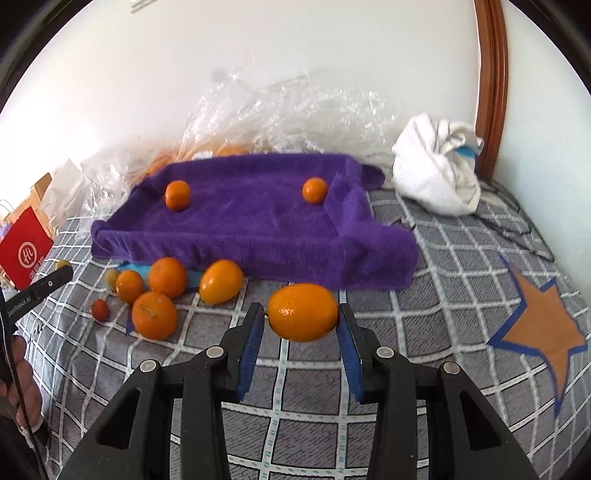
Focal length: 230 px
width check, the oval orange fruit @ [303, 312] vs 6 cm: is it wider No.
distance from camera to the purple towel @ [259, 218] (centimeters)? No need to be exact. 26 cm.
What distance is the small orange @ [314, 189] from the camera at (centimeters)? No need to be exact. 26 cm.
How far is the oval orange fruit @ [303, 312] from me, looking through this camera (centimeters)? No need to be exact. 10 cm.
